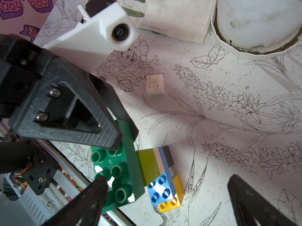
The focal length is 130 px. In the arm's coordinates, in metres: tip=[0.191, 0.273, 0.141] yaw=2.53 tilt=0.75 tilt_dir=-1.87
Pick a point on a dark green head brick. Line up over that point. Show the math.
Dark green head brick: at (117, 172)
Where the gripper would land: (189, 161)
Offset right in the picture ~ -0.040 m
Offset up in the picture ~ 0.006 m, ignoring height (the point only appears below the landing spot because of the viewpoint)
Picture right, in the arm's axes = (cos(yaw), sin(yaw)) = (cos(2.53), sin(2.53)) = (-0.819, 0.574)
Picture up, in the arm's axes = (-sin(yaw), cos(yaw)) = (-0.574, -0.819)
Move = offset right * picture right + offset up * picture up = -0.040 * (-0.819, 0.574) + 0.006 * (-0.574, -0.819) = (0.029, -0.028) m
Target = tip + move = (0.191, 0.273) + (0.029, -0.028) = (0.220, 0.245) m
Distance to move = sqrt(0.029**2 + (-0.028)**2) = 0.040 m
Lined up before moving (within 0.02 m)? 0.040 >= 0.02, so no
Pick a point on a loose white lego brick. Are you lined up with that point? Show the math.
Loose white lego brick: at (155, 84)
Where the gripper would land: (189, 161)
Offset right in the picture ~ -0.058 m
Offset up in the picture ~ 0.132 m
Picture right, in the arm's axes = (cos(yaw), sin(yaw)) = (cos(2.53), sin(2.53)) = (-0.819, 0.574)
Picture up, in the arm's axes = (-sin(yaw), cos(yaw)) = (-0.574, -0.819)
Move = offset right * picture right + offset up * picture up = -0.058 * (-0.819, 0.574) + 0.132 * (-0.574, -0.819) = (-0.028, -0.141) m
Target = tip + move = (0.191, 0.273) + (-0.028, -0.141) = (0.163, 0.132) m
Distance to move = sqrt((-0.028)**2 + (-0.141)**2) = 0.144 m
Lined up (within 0.02 m)? 0.144 >= 0.02, so no
